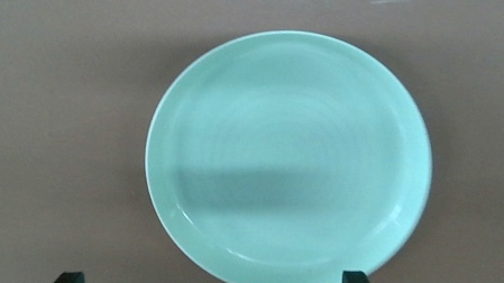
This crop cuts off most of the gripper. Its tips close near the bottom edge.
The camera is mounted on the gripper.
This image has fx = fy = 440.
What is the distance between the camera and the green plate at (289, 163)?

Around 298 millimetres

Based on the wrist camera, what up or down move of the end effector aligns it with the green plate at (289, 163)?

19 millimetres up

can u tell if the green plate at (289, 163) is left or right of gripper

Right

